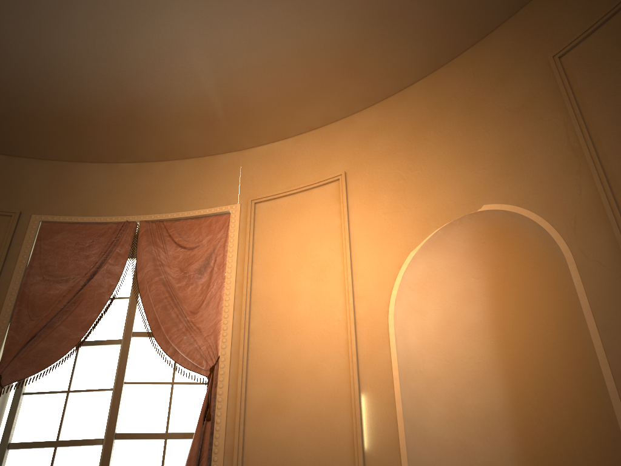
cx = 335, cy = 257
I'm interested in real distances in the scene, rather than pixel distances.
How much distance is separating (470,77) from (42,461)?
10.9ft

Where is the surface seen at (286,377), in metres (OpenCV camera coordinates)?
(-0.26, 0.64, 2.91)

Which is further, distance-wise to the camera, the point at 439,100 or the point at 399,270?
the point at 439,100

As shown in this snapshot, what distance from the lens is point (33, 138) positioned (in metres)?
3.74

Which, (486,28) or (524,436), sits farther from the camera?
(486,28)

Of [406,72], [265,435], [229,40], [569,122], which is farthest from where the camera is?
[406,72]

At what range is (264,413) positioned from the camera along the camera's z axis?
2.85m

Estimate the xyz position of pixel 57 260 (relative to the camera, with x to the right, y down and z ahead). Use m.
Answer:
(-1.81, 0.02, 3.50)

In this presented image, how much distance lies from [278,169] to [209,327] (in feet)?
3.92

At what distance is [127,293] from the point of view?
11.9 feet

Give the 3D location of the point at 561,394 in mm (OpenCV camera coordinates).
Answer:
(1073, 648, 2548)

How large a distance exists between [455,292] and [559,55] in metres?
1.33

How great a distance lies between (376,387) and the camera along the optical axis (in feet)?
8.73

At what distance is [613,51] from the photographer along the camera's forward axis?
246 centimetres

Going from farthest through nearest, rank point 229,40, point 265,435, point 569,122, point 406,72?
point 406,72, point 229,40, point 265,435, point 569,122

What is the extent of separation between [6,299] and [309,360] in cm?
196

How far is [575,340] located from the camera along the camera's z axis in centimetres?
251

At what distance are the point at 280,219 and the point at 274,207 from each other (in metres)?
0.12

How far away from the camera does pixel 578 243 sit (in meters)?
2.30

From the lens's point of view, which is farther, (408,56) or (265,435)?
(408,56)

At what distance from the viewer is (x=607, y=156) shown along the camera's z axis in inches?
91.7

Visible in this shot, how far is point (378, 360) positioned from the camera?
2.72 m

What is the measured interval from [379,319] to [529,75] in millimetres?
1507
